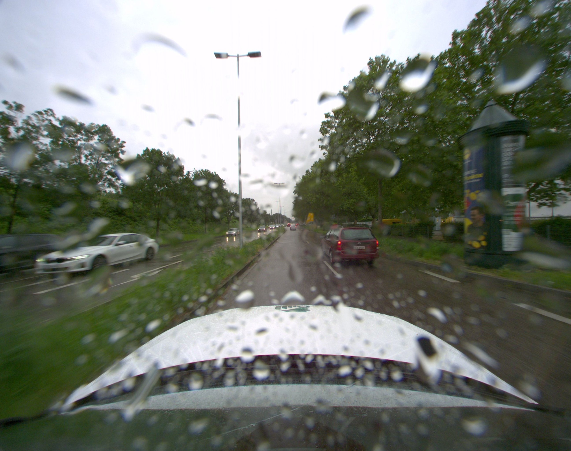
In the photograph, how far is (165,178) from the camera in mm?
24037

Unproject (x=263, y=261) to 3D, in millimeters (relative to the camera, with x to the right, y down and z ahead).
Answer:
(-1073, 1535, 8858)

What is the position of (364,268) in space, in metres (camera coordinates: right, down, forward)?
(2.50, 1.44, 7.07)

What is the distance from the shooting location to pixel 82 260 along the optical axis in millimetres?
8016

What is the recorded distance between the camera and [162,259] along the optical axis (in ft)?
36.1

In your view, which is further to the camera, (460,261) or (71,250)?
(71,250)

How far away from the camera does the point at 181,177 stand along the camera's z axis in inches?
979

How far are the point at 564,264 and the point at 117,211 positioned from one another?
1626 inches

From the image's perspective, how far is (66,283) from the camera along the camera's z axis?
25.8 feet

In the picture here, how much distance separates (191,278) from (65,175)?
14.0 metres

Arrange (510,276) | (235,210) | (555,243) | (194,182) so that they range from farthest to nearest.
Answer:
1. (235,210)
2. (194,182)
3. (555,243)
4. (510,276)

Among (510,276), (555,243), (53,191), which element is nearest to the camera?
(510,276)

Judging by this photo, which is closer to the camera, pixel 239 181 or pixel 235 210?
pixel 239 181

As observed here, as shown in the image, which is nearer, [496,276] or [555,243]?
[496,276]

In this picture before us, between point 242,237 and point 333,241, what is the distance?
554cm

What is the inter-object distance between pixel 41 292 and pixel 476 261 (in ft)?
40.7

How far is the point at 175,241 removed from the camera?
2347 cm

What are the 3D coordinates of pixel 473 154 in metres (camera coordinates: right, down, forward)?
(5.99, -2.24, 6.94)

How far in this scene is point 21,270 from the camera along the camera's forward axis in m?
8.18

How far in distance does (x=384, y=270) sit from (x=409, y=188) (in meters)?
14.4

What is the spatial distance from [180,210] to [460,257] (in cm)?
2640

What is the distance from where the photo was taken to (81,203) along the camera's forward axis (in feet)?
48.8

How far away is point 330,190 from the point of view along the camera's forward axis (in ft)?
95.9
